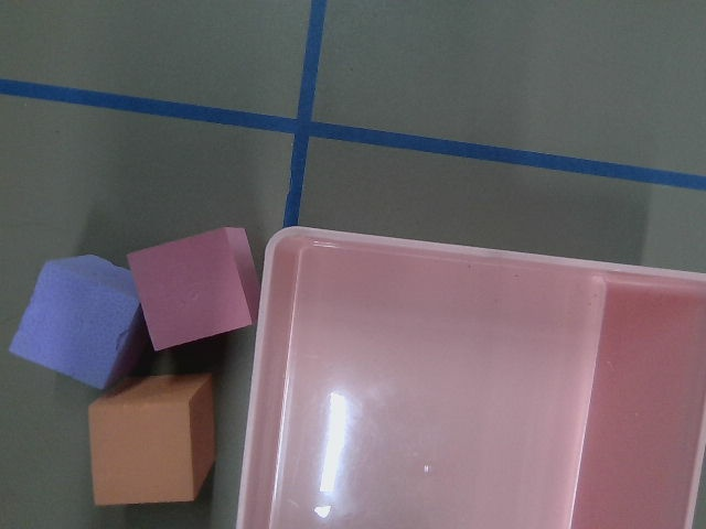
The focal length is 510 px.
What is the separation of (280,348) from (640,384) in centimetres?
23.7

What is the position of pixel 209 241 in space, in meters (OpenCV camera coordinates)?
(-0.085, -0.012, 0.301)

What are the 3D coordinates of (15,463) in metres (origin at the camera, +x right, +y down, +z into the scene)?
(-0.242, 0.144, 0.364)

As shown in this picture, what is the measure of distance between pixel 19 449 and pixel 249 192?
248 millimetres

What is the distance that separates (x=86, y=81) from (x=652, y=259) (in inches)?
16.56

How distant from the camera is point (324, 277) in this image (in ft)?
1.185

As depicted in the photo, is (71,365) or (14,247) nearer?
(71,365)

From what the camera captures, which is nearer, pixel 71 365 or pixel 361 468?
pixel 71 365

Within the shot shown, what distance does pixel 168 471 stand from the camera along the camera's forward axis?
31.0 centimetres

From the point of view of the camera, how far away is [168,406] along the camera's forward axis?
308mm

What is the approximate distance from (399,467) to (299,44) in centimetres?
31.0

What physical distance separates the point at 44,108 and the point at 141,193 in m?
0.086

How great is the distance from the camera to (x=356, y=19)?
13.83 inches

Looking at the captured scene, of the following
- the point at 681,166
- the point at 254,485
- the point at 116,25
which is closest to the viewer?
the point at 254,485

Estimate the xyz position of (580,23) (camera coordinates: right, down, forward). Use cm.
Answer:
(16.0, -16.9, 35.8)

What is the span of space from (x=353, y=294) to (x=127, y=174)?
0.178m

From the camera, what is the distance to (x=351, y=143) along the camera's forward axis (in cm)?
35.7

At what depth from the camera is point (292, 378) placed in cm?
36.6

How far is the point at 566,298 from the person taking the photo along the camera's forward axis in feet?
1.212

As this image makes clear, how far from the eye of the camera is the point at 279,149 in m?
0.356

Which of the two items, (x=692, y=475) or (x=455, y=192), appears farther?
(x=455, y=192)

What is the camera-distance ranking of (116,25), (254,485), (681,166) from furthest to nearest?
(681,166), (116,25), (254,485)

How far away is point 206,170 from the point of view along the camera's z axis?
354 mm
